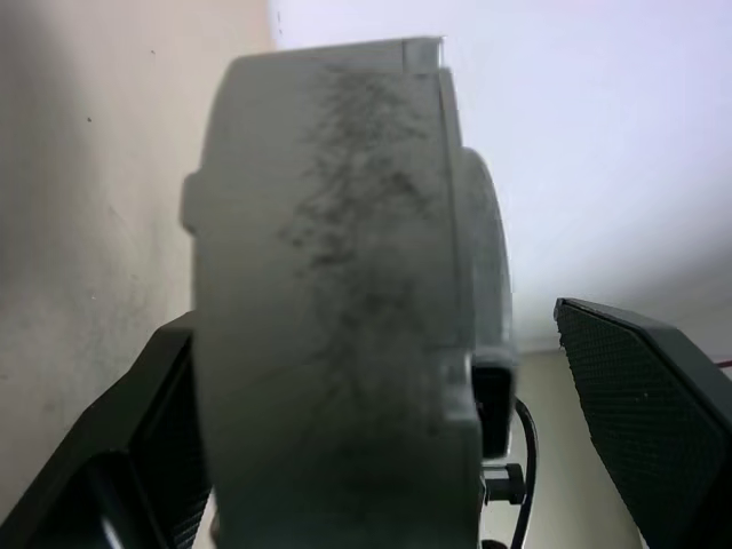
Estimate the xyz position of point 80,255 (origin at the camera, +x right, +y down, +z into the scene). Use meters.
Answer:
(-0.074, -0.005, 0.115)

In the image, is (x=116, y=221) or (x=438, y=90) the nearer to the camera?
(x=438, y=90)

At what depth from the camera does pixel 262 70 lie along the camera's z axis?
0.246 ft

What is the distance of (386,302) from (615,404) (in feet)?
0.163

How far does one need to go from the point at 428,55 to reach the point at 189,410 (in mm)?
68

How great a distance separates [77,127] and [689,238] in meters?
0.982

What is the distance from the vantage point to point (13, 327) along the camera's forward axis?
9.3 cm

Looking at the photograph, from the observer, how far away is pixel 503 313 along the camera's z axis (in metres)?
0.063

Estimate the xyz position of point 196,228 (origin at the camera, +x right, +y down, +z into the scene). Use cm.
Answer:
(-2.4, -0.7, 6.4)

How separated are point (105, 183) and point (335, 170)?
9.7cm

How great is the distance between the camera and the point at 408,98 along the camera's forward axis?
0.223 ft

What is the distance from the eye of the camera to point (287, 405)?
0.058 metres

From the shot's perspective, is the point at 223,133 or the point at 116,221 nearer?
the point at 223,133

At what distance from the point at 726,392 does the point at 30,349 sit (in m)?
0.127

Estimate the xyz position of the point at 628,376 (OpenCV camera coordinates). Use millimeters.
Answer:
(44, 17, 74)

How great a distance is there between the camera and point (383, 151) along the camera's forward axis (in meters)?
0.064

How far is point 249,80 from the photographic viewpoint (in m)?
0.074

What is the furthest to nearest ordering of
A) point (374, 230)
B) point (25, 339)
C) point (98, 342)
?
point (98, 342), point (25, 339), point (374, 230)

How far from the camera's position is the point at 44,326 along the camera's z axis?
0.101 metres

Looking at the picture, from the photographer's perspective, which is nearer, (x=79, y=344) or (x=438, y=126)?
(x=438, y=126)

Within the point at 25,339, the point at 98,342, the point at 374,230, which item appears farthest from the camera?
the point at 98,342

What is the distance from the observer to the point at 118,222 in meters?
0.132

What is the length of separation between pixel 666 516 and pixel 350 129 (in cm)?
7.4
